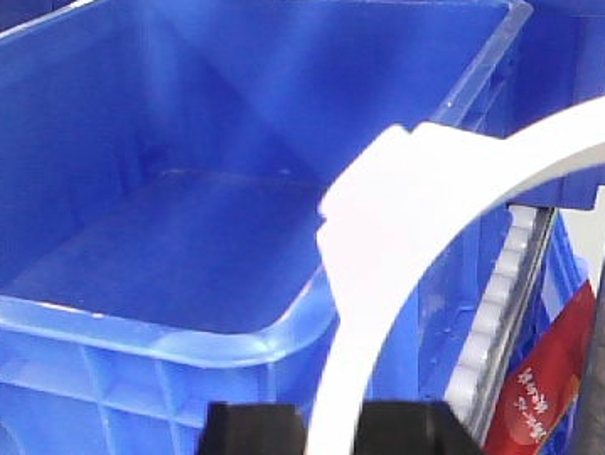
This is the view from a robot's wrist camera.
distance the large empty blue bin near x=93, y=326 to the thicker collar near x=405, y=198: 17 centimeters
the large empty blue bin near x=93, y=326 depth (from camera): 26 centimeters
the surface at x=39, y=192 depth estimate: 60 centimeters
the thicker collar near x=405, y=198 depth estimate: 12 centimeters
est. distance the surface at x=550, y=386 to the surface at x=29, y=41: 67 centimeters
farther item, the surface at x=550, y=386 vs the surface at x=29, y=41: the surface at x=550, y=386
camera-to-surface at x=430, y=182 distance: 12 centimeters
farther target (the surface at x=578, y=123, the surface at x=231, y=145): the surface at x=231, y=145
